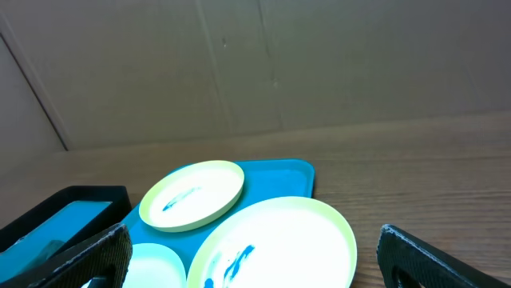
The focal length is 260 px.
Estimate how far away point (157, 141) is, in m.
0.80
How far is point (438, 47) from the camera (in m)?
0.48
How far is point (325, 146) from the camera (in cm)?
52.2
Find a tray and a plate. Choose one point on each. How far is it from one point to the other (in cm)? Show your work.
Tray: pixel (281, 177), depth: about 45.5 cm
Plate: pixel (283, 245), depth: about 30.5 cm
Difference across the image: about 6.2 cm
Depth difference = 45.5 - 30.5 = 15.0 cm
Total distance = sqrt(difference across the image^2 + depth difference^2) = sqrt(6.2^2 + 15.0^2) = 16.2 cm
